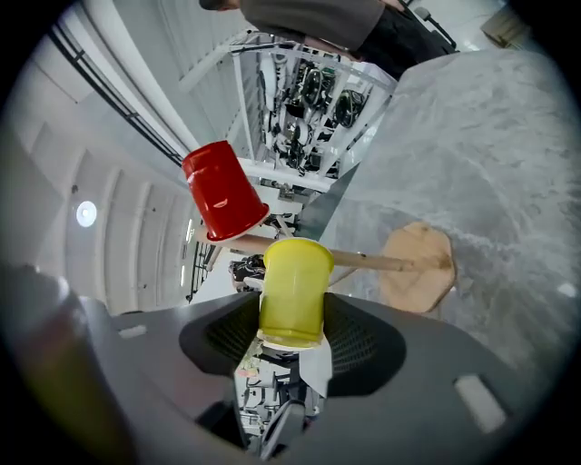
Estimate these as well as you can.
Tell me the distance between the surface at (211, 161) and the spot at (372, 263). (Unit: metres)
Straight line: 0.226 m.
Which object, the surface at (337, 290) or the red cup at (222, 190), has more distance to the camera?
The surface at (337, 290).
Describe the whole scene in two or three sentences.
A gripper with dark fingers holds a yellow cup, with a red cup near a wooden stand just beyond it. The stand's base rests on a mottled grey surface, and a person in dark clothing is partly visible at the top. Behind them is a bright indoor space with pale walls, lights and cluttered equipment.
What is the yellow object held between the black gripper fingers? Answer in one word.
Cup
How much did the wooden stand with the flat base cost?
The photo can't show what the wooden stand cost.
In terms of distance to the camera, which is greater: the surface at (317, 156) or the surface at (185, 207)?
The surface at (185, 207) is the farther one.
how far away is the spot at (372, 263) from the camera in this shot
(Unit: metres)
The camera is 0.177 m from the spot at (372, 263).
